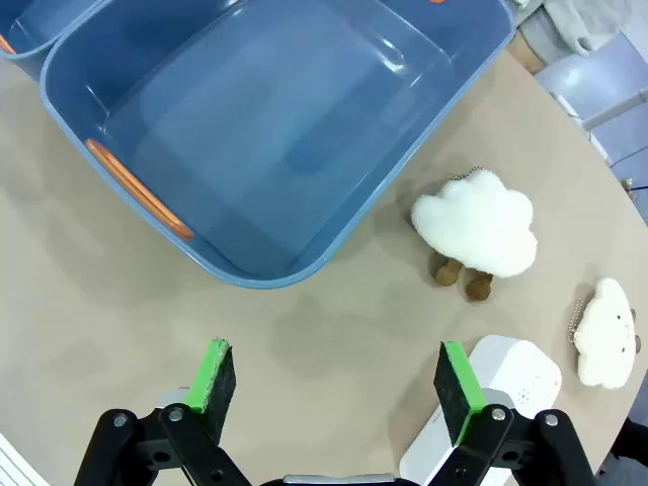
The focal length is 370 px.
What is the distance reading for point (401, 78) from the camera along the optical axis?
0.281 metres

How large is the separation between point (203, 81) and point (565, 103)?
2.075m

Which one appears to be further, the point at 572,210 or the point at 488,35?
the point at 572,210

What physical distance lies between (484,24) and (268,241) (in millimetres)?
233

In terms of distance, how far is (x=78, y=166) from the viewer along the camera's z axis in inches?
9.20

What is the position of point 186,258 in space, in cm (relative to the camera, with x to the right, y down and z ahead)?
(-9.5, 0.7, 24.0)

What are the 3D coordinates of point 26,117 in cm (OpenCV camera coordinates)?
(-26.0, -11.4, 22.9)

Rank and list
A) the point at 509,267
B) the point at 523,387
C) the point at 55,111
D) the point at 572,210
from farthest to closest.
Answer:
the point at 572,210, the point at 509,267, the point at 523,387, the point at 55,111

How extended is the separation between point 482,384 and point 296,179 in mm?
193

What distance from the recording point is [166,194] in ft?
0.786

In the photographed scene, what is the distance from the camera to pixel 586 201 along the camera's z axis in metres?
0.311

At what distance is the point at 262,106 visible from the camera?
259 millimetres

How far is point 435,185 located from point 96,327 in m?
0.278

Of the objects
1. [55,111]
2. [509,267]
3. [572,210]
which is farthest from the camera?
[572,210]

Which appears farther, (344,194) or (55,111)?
(344,194)

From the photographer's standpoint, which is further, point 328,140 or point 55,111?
point 328,140

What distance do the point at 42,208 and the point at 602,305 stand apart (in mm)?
492

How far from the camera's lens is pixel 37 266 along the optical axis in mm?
218

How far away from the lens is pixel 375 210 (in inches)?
10.54

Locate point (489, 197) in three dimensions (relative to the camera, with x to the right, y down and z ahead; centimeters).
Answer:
(11.9, -3.7, 24.7)

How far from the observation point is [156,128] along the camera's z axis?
243mm

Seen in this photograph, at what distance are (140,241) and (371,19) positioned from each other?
0.268 meters

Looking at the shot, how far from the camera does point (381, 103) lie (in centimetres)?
27.4
